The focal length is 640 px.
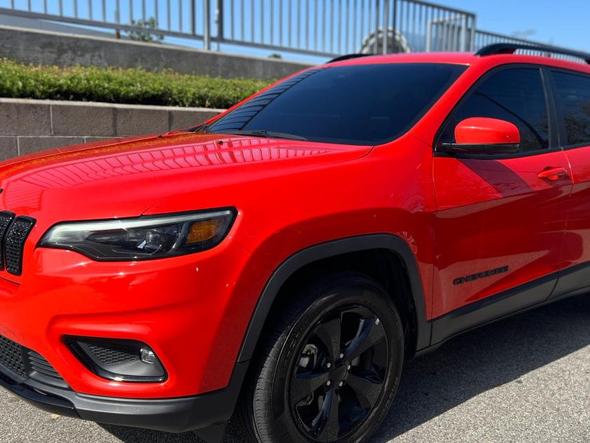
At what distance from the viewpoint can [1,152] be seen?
4613 mm

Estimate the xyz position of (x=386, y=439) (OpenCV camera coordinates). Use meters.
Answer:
(0.42, 1.00, 2.89)

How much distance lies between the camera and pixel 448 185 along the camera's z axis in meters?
2.92

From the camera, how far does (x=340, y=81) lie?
12.3 feet

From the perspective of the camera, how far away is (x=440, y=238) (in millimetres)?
2864

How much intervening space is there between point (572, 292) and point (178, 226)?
2.81m

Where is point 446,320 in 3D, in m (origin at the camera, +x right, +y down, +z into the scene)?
(0.73, 0.48, 3.04)

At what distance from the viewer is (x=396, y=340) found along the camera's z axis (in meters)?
2.81

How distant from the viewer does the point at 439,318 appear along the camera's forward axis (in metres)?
2.99

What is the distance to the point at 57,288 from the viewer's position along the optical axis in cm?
216

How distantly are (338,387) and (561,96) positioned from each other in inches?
93.9

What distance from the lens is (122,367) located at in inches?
87.1

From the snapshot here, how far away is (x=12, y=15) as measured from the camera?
6.94 metres

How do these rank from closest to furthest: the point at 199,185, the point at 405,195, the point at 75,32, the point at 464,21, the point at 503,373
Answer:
the point at 199,185 < the point at 405,195 < the point at 503,373 < the point at 75,32 < the point at 464,21

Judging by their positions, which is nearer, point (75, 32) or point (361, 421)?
point (361, 421)

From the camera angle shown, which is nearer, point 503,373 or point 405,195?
point 405,195

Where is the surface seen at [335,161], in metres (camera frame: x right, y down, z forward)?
(0.17, -0.25, 2.62)

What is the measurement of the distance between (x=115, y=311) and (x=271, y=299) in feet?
1.75

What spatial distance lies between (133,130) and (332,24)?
5.18 meters

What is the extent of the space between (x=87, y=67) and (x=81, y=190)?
4.92 metres

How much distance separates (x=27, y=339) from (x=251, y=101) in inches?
86.5

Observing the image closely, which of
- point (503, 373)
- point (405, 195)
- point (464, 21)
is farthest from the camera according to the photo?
point (464, 21)

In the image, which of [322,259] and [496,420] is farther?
[496,420]
